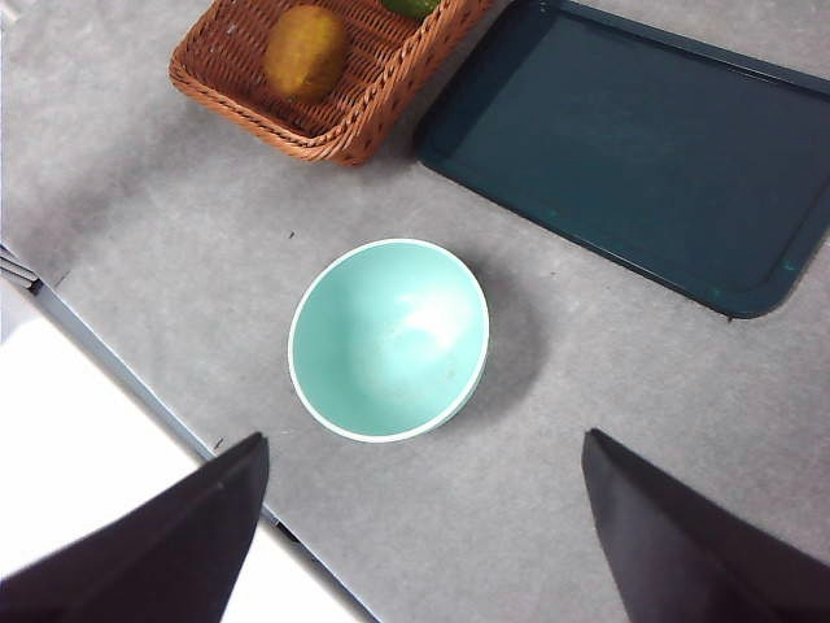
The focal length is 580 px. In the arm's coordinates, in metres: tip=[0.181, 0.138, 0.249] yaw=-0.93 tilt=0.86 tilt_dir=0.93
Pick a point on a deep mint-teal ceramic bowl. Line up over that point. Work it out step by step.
Deep mint-teal ceramic bowl: at (387, 338)
Going straight down, the gripper lands at: (554, 534)
Offset right in the picture ≈ -0.097 m
Offset up in the picture ≈ 0.121 m
Picture right, in the arm's axes = (cos(yaw), sin(yaw)) = (cos(-0.93), sin(-0.93)) = (0.598, -0.802)
Picture up, in the arm's axes = (-sin(yaw), cos(yaw)) = (0.802, 0.598)
Move = offset right × picture right + offset up × picture up = -0.097 × (0.598, -0.802) + 0.121 × (0.802, 0.598) = (0.039, 0.150) m
New position = tip + move = (0.181, 0.138) + (0.039, 0.150) = (0.220, 0.288) m
Length of the move = √(0.039² + 0.150²) = 0.155 m
Lined up before moving (within 0.02 m)? 0.155 ≥ 0.02, so no
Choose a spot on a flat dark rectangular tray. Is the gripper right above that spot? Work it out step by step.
Flat dark rectangular tray: at (636, 144)
Going straight down, the gripper lands at: (554, 534)
Offset right in the picture ≈ 0.075 m
Offset up in the picture ≈ 0.236 m
Picture right, in the arm's axes = (cos(yaw), sin(yaw)) = (cos(-0.93), sin(-0.93)) = (0.598, -0.802)
Picture up, in the arm's axes = (-sin(yaw), cos(yaw)) = (0.802, 0.598)
Move = offset right × picture right + offset up × picture up = 0.075 × (0.598, -0.802) + 0.236 × (0.802, 0.598) = (0.234, 0.081) m
New position = tip + move = (0.181, 0.138) + (0.234, 0.081) = (0.415, 0.219) m
Length of the move = √(0.234² + 0.081²) = 0.248 m
Lined up (within 0.02 m)? 0.248 ≥ 0.02, so no
